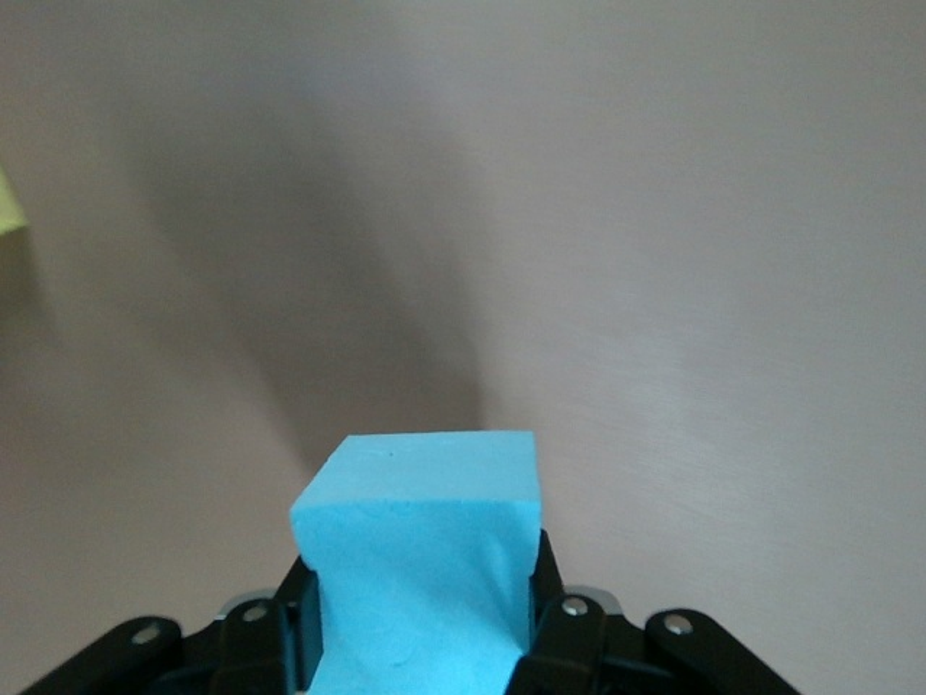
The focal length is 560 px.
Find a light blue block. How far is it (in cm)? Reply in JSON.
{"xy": [415, 527], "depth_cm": 13.0}
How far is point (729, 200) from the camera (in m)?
0.210
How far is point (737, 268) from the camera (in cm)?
21.3
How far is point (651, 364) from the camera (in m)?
0.220
